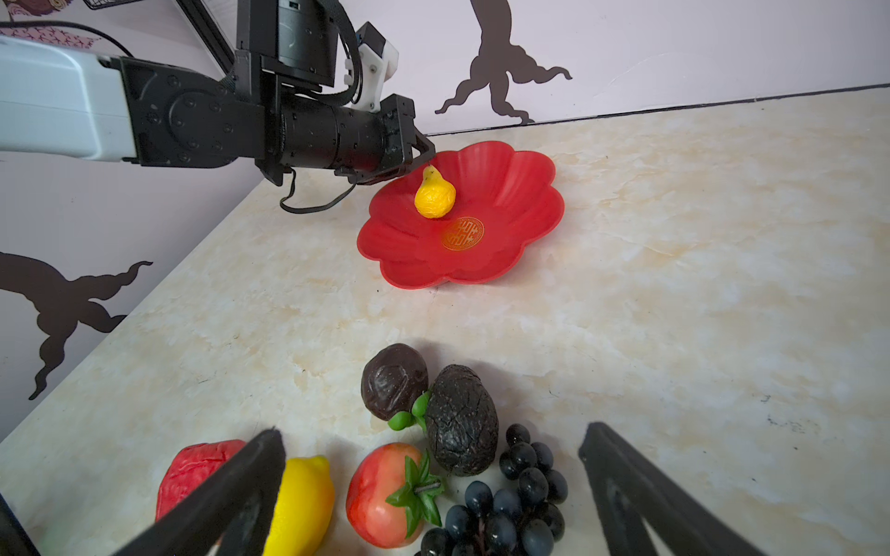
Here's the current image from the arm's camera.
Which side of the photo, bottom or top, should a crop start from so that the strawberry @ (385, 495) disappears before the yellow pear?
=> Bottom.
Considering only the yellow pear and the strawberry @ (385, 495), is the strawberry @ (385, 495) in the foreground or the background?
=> The foreground.
